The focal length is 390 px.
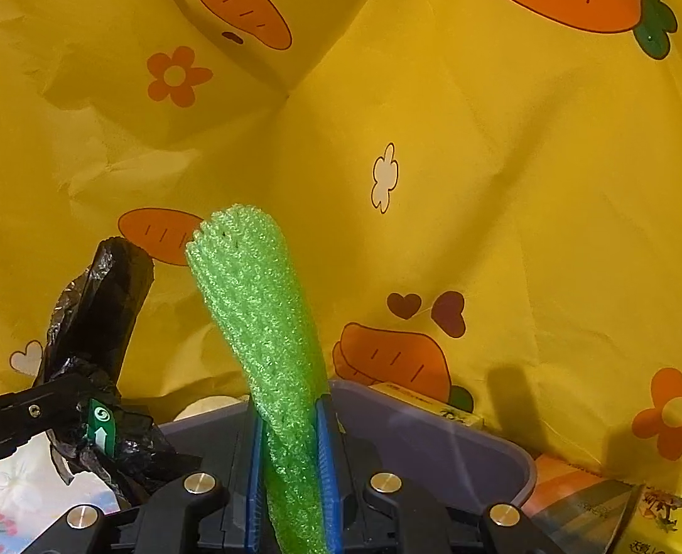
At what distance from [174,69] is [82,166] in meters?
0.176

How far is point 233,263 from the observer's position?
11.9cm

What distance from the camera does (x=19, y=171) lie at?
0.356 m

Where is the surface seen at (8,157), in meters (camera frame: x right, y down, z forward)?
(-0.411, -0.169, 0.341)

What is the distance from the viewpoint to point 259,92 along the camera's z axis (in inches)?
18.57

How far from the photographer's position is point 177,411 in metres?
0.503

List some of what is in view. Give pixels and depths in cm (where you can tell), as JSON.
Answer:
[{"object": "green foam net sleeve", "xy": [261, 332]}, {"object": "purple bin", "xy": [449, 439], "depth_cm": 26.6}]

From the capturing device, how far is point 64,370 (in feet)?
0.451

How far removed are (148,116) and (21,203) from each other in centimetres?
20.2

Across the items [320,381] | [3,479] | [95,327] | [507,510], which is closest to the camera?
[507,510]

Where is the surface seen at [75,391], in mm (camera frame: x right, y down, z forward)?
(-111, 46, 130)

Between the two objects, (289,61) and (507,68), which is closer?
(507,68)

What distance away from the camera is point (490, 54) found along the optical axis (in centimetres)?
27.0

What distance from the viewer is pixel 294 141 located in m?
0.497

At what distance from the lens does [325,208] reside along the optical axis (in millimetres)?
477

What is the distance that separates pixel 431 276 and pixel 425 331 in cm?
7.0

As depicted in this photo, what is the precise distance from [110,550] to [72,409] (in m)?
0.100

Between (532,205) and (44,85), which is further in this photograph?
(44,85)
